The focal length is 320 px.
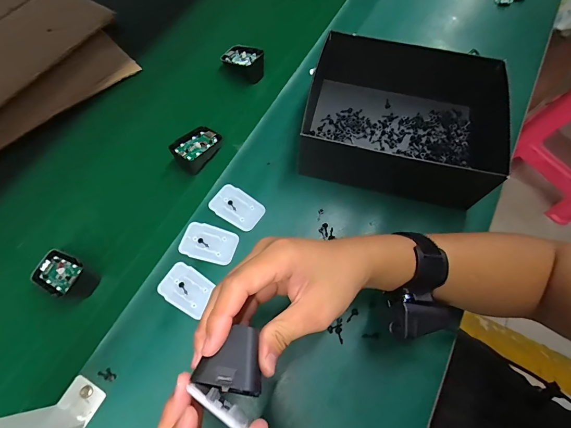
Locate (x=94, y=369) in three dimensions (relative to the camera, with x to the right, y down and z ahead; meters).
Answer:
(-0.206, 0.168, 0.343)

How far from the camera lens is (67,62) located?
513 mm

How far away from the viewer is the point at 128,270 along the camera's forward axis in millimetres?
395

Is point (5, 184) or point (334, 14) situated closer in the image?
point (5, 184)

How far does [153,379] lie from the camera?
340mm

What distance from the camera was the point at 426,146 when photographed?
0.456 m

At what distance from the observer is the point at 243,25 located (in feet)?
1.904

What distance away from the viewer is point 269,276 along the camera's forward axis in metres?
0.216

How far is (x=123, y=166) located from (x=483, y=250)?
1.512ft

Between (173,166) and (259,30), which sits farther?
(259,30)

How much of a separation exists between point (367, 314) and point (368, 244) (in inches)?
4.89

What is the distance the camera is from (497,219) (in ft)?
5.003

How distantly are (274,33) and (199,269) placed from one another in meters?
0.438

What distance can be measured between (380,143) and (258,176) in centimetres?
18.3

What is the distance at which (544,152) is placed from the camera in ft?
3.912

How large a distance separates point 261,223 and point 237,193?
5.5 centimetres

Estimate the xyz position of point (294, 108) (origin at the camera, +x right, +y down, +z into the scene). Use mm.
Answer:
(14, -158, 472)

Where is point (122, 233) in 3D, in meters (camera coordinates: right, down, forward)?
(-0.213, 0.026, 0.415)

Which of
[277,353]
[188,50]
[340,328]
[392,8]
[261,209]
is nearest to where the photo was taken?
[277,353]

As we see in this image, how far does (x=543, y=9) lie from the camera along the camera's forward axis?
0.611m

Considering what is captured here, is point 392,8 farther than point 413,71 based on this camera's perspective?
Yes

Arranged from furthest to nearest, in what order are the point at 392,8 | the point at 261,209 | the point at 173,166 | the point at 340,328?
1. the point at 392,8
2. the point at 173,166
3. the point at 261,209
4. the point at 340,328

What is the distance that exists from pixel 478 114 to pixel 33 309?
62.8cm
